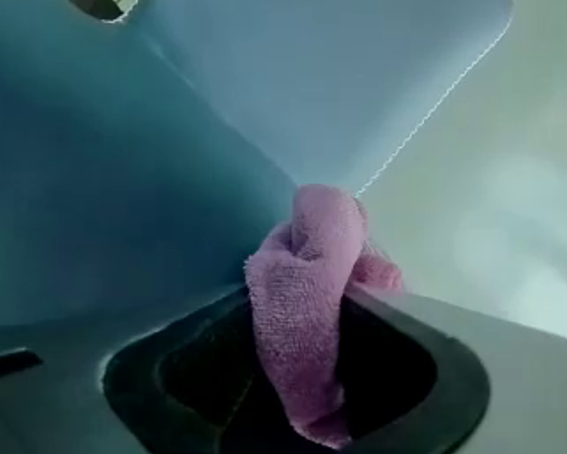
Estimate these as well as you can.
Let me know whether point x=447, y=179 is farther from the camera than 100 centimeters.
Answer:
nope
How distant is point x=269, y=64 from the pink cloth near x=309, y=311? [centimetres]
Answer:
25.8
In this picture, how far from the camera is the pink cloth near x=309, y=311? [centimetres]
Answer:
9.0
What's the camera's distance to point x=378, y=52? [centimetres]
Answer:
23.2
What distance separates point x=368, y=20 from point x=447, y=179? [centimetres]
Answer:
64.9
